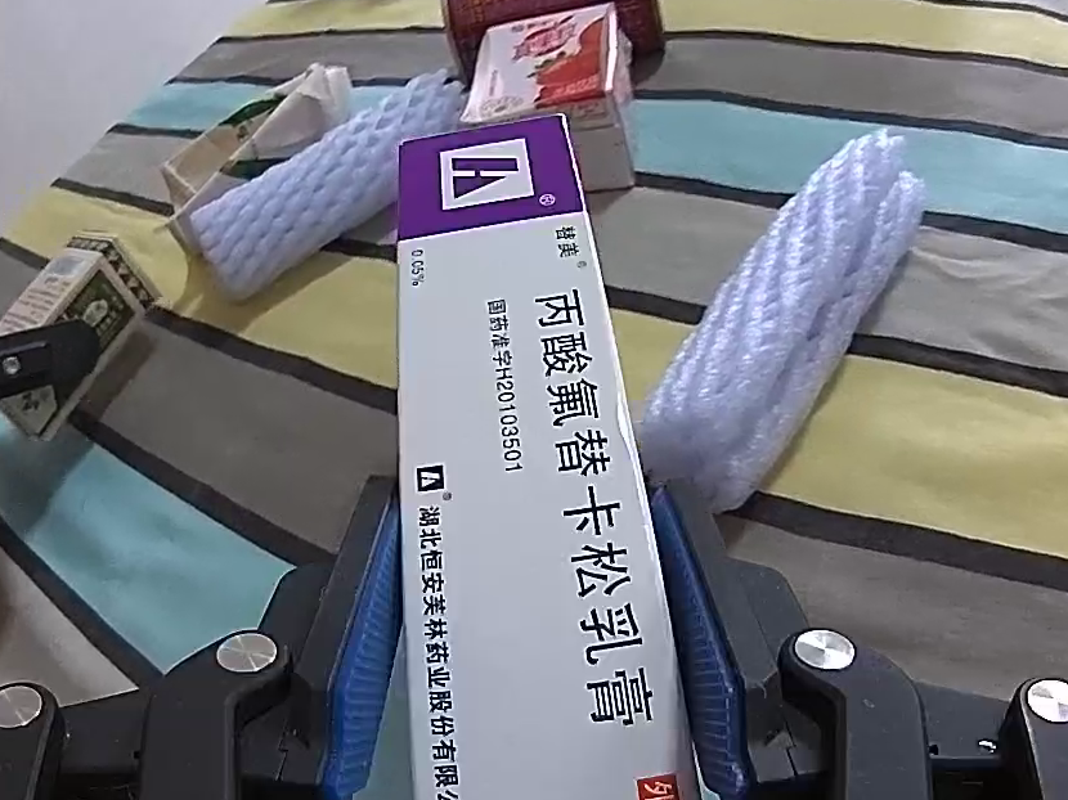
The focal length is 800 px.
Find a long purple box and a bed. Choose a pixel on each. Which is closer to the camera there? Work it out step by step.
Long purple box: at (529, 458), depth ≈ 11.0 cm
Bed: at (1057, 252), depth ≈ 18.9 cm
Comparison: 11.0 < 18.9
Answer: long purple box
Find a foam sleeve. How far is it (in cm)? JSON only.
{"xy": [786, 329], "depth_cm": 16.3}
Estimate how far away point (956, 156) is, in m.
0.226
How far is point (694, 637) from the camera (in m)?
0.086
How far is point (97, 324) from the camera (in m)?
0.244
